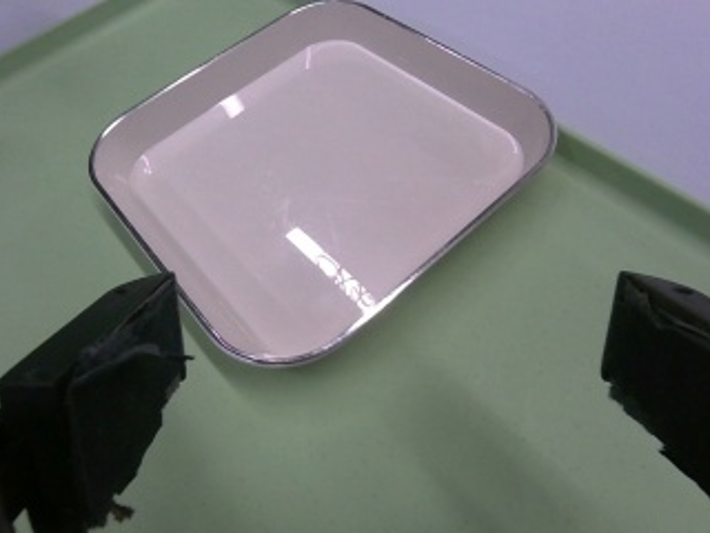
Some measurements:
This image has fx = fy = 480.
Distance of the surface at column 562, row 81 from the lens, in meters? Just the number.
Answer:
0.223
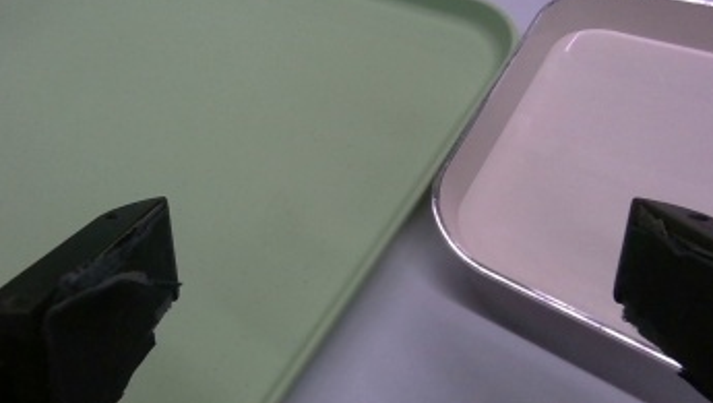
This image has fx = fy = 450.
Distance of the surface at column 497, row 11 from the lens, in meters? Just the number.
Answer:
0.206
